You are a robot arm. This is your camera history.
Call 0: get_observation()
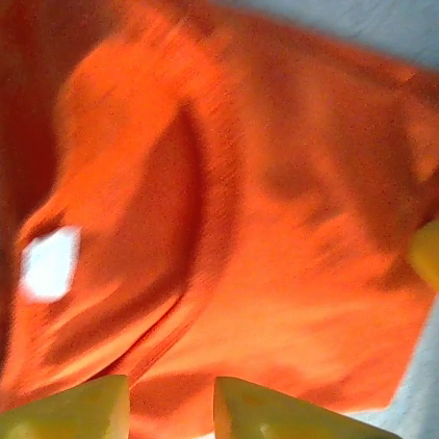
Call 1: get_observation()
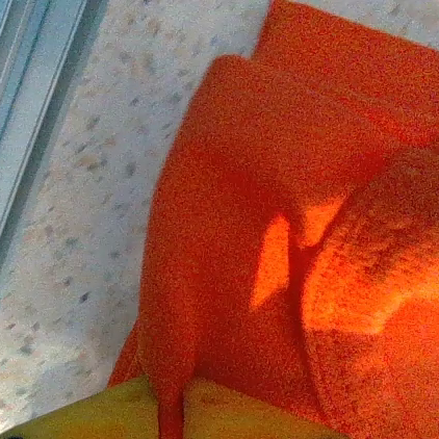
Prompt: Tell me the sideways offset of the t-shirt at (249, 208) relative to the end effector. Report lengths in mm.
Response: 17 mm right

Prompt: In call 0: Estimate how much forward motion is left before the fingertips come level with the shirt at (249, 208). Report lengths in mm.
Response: Approx. 83 mm

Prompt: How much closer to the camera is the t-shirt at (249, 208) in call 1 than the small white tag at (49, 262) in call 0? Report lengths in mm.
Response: 50 mm

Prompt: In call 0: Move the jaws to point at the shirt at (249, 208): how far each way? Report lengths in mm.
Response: 30 mm right and 14 mm up

